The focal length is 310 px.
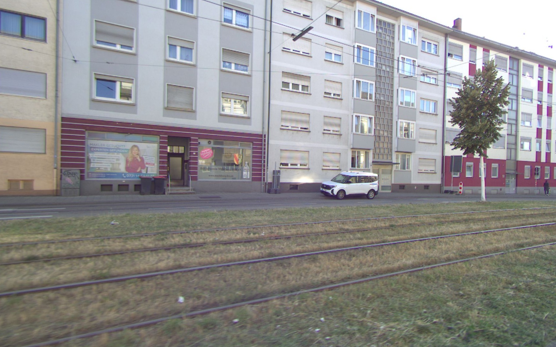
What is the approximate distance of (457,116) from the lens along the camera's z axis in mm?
18241

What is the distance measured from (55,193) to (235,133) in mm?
10651

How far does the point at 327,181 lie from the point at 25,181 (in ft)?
56.1

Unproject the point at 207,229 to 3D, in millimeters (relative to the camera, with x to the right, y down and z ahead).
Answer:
(-1833, 1395, 8111)

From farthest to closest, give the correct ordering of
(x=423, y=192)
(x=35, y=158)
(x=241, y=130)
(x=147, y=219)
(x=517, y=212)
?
(x=423, y=192)
(x=241, y=130)
(x=35, y=158)
(x=517, y=212)
(x=147, y=219)

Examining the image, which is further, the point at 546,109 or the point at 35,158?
the point at 546,109

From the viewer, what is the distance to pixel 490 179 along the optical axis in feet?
113

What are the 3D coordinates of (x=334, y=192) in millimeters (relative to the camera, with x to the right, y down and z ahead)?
(3859, 1230, 20981)

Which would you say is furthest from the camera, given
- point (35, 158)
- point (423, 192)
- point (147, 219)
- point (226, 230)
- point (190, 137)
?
point (423, 192)

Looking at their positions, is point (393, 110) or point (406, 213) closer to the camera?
point (406, 213)

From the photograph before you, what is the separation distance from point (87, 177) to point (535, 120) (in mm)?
47619

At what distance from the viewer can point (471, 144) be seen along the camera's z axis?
56.8 ft

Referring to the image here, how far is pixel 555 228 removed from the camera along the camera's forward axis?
9013mm

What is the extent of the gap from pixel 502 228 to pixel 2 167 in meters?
21.1

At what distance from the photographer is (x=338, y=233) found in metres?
7.72

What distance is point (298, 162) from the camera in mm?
23738

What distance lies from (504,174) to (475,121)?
23888 mm

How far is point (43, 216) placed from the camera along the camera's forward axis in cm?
1068

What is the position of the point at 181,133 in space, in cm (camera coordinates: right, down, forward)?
(-601, -239, 1957)

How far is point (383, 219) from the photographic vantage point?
10351 mm

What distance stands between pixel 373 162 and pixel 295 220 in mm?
19117

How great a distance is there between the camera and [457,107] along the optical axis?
1922 cm

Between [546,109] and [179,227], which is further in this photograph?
[546,109]
